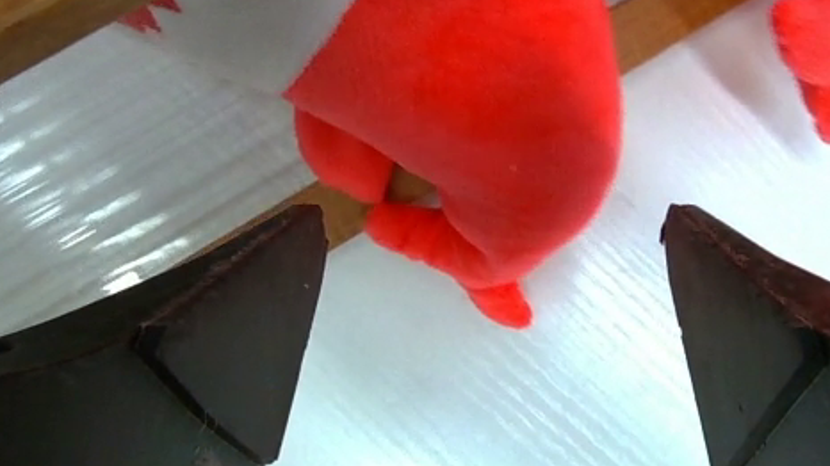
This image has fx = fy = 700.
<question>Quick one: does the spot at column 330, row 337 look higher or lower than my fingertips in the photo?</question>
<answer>The spot at column 330, row 337 is lower in the photo.</answer>
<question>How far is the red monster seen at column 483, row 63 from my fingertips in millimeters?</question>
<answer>My estimate: 33 mm.</answer>
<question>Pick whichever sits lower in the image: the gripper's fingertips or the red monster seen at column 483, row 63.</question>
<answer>The gripper's fingertips are lower in the image.</answer>
